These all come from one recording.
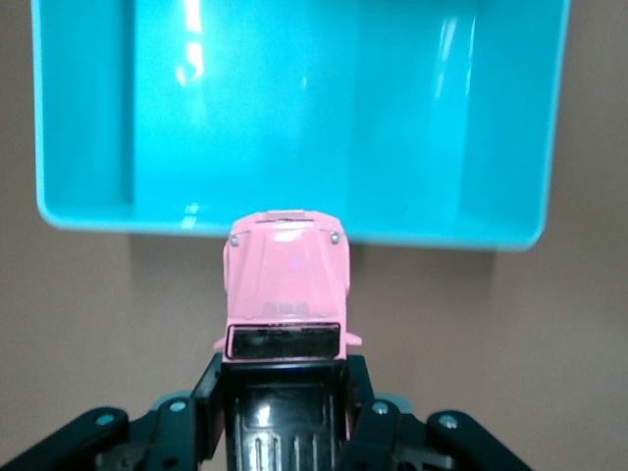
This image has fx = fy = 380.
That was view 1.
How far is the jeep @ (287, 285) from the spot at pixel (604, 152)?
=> The distance separating the jeep @ (287, 285) and the spot at pixel (604, 152) is roughly 0.369m.
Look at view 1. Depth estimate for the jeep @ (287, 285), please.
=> From the look of it, the jeep @ (287, 285) is 0.157m from the camera.
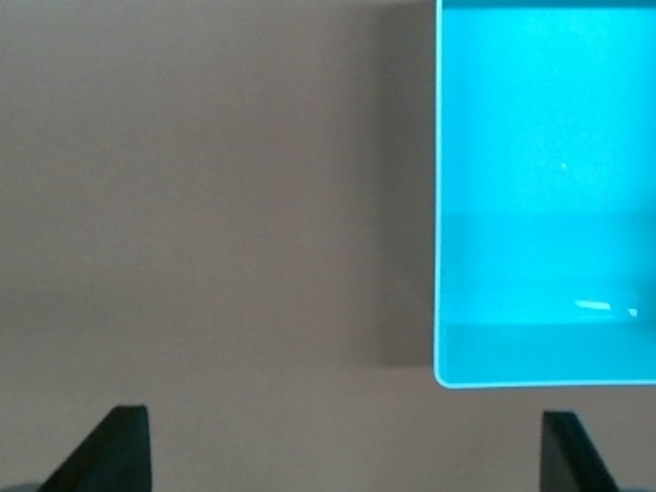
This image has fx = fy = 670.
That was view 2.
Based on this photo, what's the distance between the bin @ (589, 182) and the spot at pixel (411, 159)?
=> Straight-line distance, the bin @ (589, 182) to the spot at pixel (411, 159): 0.161m.
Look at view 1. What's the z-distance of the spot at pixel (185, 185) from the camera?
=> Seen from the camera, the spot at pixel (185, 185) lies at a depth of 0.318m.
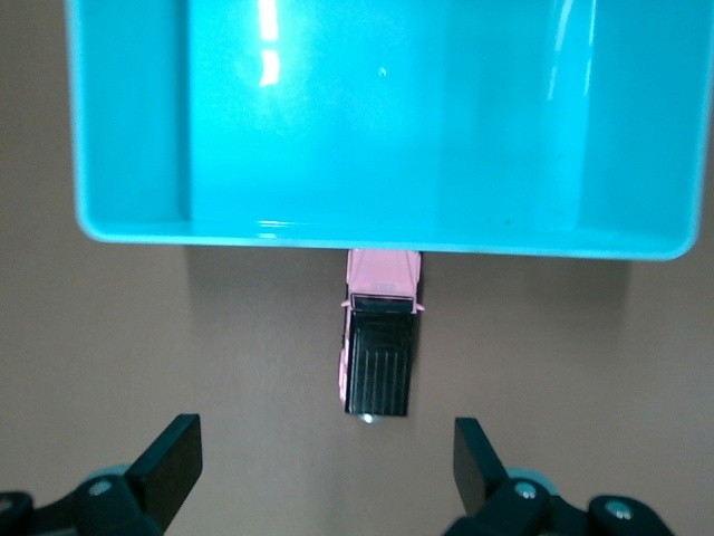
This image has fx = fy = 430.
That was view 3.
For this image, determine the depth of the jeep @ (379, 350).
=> Relative to the camera, the jeep @ (379, 350) sits at a depth of 0.311m.
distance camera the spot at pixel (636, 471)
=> Measured from the camera, the spot at pixel (636, 471) is 0.328m away.
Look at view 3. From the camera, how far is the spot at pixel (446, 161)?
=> From the look of it, the spot at pixel (446, 161) is 0.306m from the camera.
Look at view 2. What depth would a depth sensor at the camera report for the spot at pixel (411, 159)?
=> From the look of it, the spot at pixel (411, 159) is 0.582m from the camera.
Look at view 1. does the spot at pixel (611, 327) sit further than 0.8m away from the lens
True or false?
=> false
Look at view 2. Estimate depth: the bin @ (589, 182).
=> Measured from the camera, the bin @ (589, 182) is 0.576m away.
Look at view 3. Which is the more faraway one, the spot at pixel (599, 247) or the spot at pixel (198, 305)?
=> From the camera's viewpoint, the farther of the spot at pixel (599, 247) and the spot at pixel (198, 305) is the spot at pixel (198, 305).
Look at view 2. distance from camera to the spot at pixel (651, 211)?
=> The spot at pixel (651, 211) lies at roughly 0.579m from the camera.
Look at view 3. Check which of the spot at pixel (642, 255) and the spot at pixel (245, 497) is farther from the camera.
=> Given the spot at pixel (642, 255) and the spot at pixel (245, 497), the farther one from the lens is the spot at pixel (245, 497).
